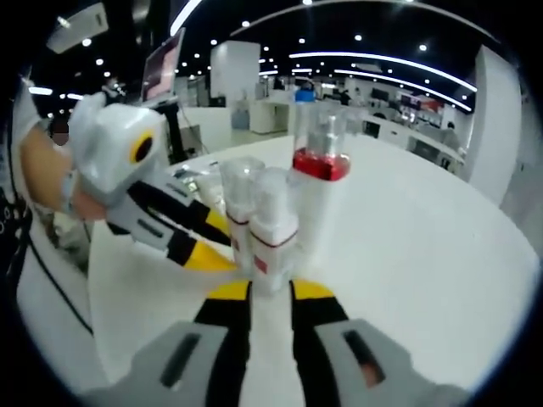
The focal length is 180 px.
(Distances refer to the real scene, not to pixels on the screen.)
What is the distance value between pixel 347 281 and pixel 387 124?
230.1cm

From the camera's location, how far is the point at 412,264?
0.586 feet

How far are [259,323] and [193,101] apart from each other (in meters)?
5.053

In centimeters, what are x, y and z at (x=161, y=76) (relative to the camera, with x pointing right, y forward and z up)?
(-36.5, 39.1, 41.7)

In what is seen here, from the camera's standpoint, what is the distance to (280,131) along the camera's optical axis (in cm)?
343.9

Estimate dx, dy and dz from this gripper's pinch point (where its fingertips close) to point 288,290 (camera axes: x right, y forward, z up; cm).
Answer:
(0.6, 4.0, -3.6)

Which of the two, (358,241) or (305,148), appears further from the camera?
(358,241)

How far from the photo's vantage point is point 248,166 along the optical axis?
0.123 meters

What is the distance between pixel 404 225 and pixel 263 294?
25.8cm

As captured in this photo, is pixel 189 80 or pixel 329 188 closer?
pixel 329 188

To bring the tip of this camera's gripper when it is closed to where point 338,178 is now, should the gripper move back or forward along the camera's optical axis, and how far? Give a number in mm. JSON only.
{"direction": "back", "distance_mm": 19}

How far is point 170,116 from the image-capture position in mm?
559

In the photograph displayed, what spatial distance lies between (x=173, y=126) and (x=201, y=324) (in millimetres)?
739

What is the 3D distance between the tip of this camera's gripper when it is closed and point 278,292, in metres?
0.053

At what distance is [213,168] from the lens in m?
0.406

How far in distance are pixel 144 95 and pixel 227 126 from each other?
148.5cm

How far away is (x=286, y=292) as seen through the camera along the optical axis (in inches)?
6.48

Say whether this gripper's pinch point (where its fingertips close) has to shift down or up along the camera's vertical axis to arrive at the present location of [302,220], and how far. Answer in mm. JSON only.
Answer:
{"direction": "up", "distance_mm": 41}

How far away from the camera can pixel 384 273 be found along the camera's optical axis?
17.5 centimetres

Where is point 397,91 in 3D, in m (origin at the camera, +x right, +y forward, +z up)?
(3.406, 3.189, 3.024)

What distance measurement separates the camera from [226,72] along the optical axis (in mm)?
3116

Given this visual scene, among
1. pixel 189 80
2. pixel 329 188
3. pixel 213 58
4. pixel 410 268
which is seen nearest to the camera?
pixel 329 188

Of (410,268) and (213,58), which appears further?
(213,58)

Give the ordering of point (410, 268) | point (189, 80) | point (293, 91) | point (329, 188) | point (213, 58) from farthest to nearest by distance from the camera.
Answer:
1. point (189, 80)
2. point (213, 58)
3. point (293, 91)
4. point (410, 268)
5. point (329, 188)

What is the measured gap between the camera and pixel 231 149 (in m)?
0.527

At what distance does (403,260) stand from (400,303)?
0.228ft

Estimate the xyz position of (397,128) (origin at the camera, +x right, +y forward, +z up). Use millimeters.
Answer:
(1526, 1625, 901)
